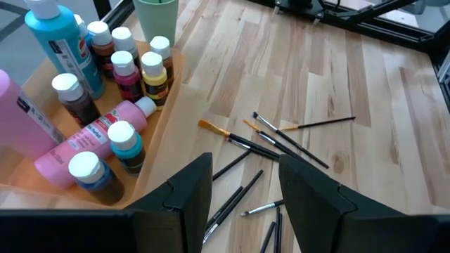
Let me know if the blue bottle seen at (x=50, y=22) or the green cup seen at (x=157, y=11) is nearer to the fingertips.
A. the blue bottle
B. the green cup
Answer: A. the blue bottle
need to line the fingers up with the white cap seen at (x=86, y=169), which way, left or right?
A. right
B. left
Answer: B. left
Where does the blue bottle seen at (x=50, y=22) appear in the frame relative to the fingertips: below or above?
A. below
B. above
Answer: B. above
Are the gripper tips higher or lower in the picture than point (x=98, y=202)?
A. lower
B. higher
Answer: B. higher
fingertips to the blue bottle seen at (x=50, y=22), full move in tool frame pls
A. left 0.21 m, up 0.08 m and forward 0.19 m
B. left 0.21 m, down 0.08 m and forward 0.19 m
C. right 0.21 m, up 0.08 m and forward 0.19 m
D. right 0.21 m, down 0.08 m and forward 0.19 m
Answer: A. left 0.21 m, up 0.08 m and forward 0.19 m
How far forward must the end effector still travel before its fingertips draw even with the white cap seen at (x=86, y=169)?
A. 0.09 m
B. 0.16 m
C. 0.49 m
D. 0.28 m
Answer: A. 0.09 m
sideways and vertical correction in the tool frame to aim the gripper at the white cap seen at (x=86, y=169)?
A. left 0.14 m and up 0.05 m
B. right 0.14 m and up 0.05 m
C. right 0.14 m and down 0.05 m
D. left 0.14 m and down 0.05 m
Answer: D. left 0.14 m and down 0.05 m
